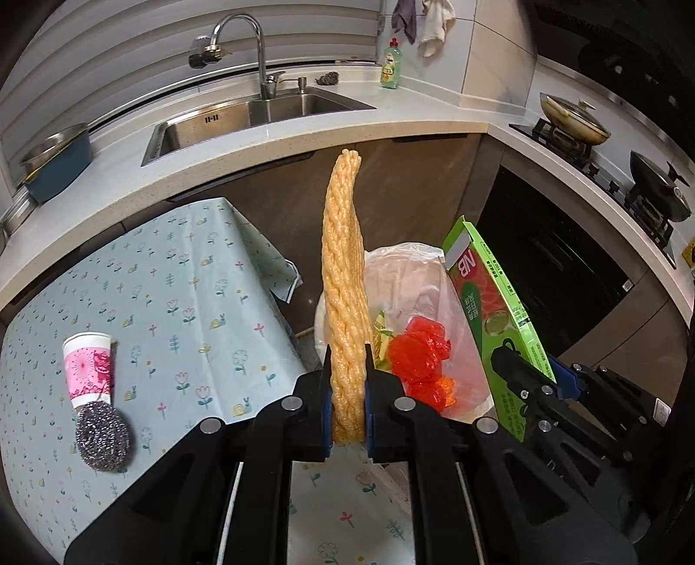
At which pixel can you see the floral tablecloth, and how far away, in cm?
[183,304], 26.9 cm

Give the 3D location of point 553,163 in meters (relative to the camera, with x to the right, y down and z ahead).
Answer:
(0.579, -0.335, 0.535)

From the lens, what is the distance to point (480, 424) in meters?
0.064

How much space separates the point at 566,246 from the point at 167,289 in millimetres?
969

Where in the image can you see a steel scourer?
(103, 436)

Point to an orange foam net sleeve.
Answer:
[343,287]

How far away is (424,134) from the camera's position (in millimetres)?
592

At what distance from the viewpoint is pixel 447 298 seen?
39.5cm

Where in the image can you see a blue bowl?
[57, 161]

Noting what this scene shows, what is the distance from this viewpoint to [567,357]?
0.720 m

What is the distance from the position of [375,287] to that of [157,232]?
367 mm

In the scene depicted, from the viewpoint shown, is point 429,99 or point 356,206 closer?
point 356,206

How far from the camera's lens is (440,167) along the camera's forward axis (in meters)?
0.733

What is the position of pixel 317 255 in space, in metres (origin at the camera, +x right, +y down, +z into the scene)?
(-0.085, -0.072, 0.726)

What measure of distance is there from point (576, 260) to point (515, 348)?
2.521 ft

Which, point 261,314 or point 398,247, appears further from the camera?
point 398,247

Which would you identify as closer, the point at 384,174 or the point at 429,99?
the point at 384,174

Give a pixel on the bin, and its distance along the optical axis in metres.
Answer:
(417, 270), 0.384 metres

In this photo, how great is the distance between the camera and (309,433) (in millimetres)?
69

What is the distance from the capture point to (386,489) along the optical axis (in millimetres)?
178

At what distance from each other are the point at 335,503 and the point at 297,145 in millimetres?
524

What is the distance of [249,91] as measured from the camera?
2.410ft

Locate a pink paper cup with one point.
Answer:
[88,370]
